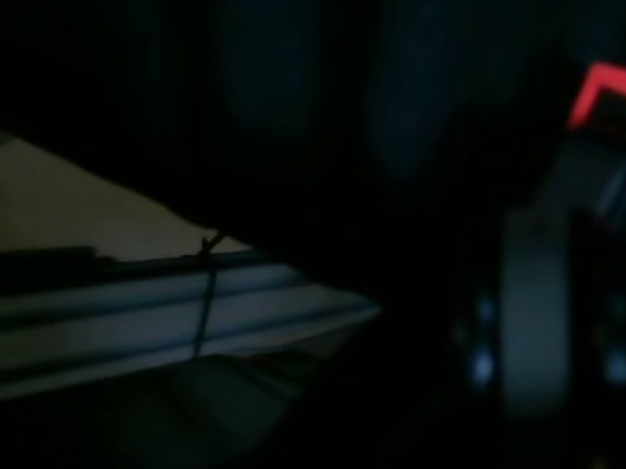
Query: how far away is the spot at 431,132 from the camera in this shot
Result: 17.1 cm, roughly.
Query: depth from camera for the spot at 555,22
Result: Approximately 15.2 cm.
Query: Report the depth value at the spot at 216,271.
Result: Looks like 55.8 cm.
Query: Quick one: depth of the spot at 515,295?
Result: The spot at 515,295 sits about 9.1 cm away.
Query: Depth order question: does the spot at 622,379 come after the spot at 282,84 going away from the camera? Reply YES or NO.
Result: NO
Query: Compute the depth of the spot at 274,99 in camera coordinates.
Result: Close to 19.8 cm.
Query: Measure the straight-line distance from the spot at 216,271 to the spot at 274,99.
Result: ~36.7 cm
